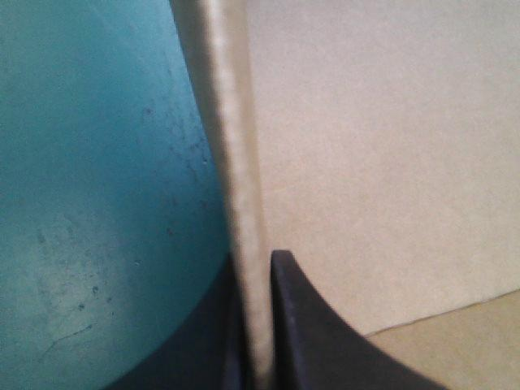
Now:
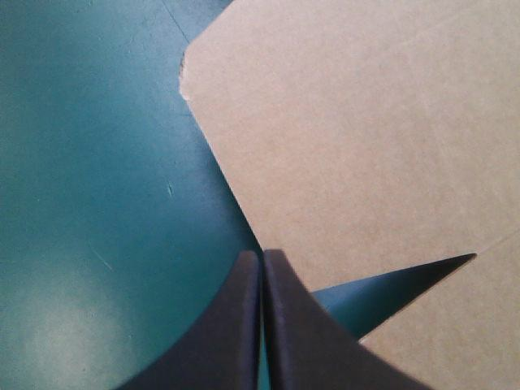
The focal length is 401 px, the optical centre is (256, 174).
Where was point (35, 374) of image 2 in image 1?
out of view
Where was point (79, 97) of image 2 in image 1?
out of view
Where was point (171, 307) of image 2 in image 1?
out of view
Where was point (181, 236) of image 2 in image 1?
out of view
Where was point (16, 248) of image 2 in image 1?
out of view
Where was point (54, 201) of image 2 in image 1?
out of view
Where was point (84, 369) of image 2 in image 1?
out of view
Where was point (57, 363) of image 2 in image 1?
out of view
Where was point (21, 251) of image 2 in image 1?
out of view
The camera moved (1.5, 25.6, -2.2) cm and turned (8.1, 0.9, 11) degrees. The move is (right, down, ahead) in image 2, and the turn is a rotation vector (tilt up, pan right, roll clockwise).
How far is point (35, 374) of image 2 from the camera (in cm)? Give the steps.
Match in image 1: out of view, so can't triangulate
Depth by eye ≈ 22.3 cm
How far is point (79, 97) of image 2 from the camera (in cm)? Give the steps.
Match in image 1: out of view, so can't triangulate
Depth by eye ≈ 24.5 cm
